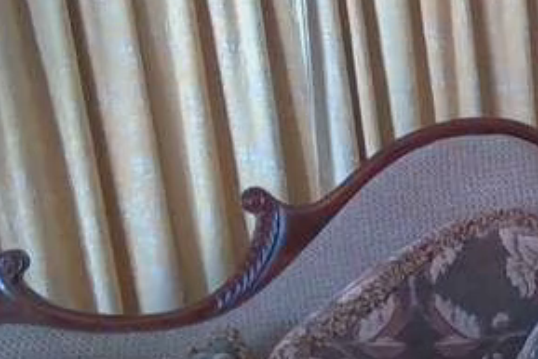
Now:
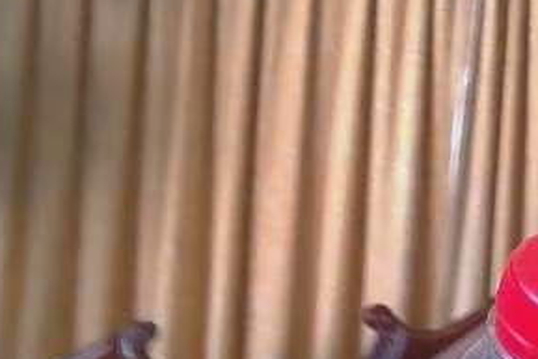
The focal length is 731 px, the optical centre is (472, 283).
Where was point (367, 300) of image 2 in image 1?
[242, 188]
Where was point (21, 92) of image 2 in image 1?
out of view
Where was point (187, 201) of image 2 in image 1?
[25, 123]
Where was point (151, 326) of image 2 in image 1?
[22, 255]
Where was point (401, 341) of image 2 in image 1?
[284, 220]
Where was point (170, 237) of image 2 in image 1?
[17, 164]
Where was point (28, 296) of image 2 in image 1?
out of view
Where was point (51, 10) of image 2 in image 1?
out of view
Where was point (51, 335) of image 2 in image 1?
out of view
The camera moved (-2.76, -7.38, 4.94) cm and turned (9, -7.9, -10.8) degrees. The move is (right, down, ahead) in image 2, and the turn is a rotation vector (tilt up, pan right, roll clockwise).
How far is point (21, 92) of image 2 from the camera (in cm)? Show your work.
In image 1: out of view, so can't triangulate
Depth by eye: about 221.6 cm
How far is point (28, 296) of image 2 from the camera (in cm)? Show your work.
In image 1: out of view, so can't triangulate
Depth by eye: about 224.7 cm
